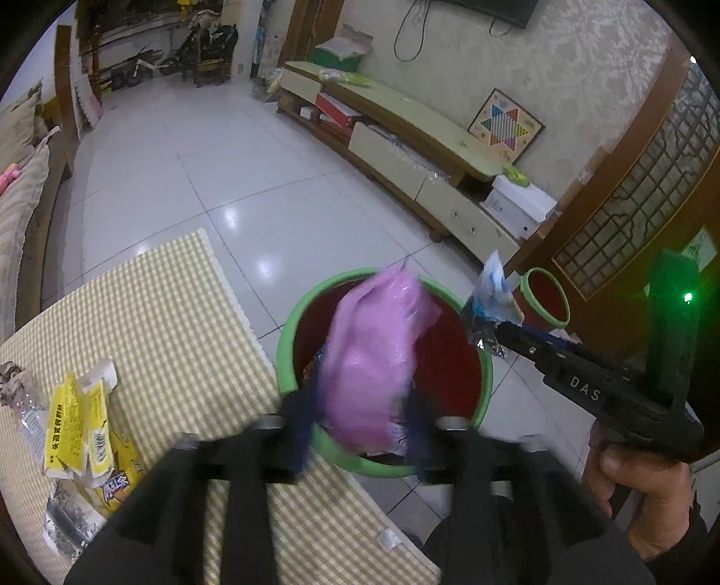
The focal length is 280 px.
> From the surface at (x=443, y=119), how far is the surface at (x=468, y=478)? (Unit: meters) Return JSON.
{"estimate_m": 1.49}
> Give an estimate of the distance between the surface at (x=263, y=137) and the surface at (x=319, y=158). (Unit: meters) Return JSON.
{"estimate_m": 0.40}
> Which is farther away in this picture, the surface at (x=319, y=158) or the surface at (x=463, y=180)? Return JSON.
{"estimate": "surface at (x=319, y=158)"}
